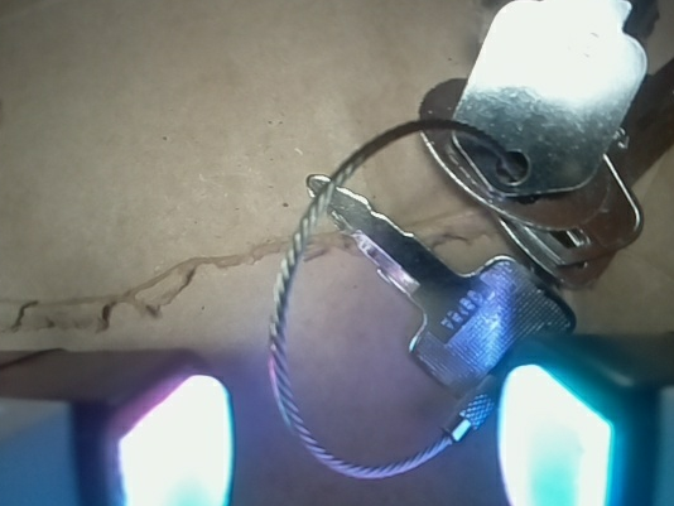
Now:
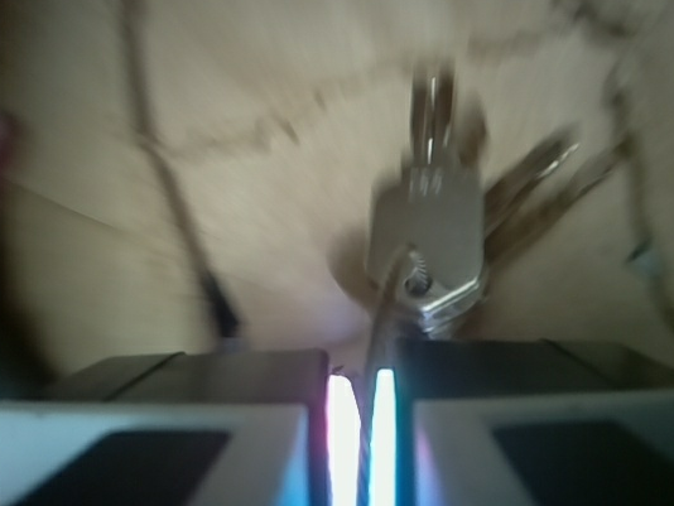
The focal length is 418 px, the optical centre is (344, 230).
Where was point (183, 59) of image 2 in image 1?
[16, 192]
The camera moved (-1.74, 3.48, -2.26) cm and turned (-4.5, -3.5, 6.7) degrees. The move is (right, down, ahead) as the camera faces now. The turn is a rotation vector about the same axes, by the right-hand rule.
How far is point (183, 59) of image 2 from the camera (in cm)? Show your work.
In image 1: (16, 192)
Lens distortion: too large to triangulate
Depth by eye ≈ 9.8 cm
